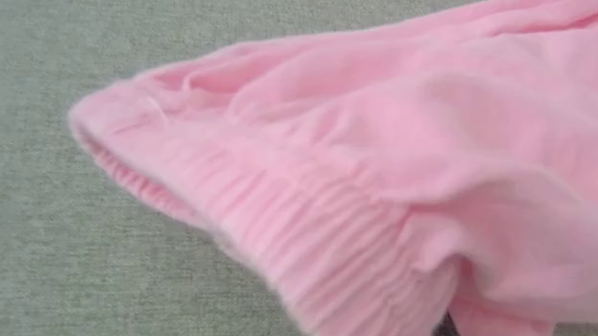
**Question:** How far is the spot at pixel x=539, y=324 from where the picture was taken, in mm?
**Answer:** 124 mm

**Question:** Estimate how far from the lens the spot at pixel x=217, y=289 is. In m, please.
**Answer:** 0.135 m

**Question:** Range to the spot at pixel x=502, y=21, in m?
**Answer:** 0.178 m

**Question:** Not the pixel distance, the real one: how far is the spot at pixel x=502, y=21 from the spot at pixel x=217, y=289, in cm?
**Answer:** 14.1 cm

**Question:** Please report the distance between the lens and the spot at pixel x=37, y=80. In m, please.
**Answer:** 0.185 m

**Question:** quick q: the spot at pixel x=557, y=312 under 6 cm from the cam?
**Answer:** no

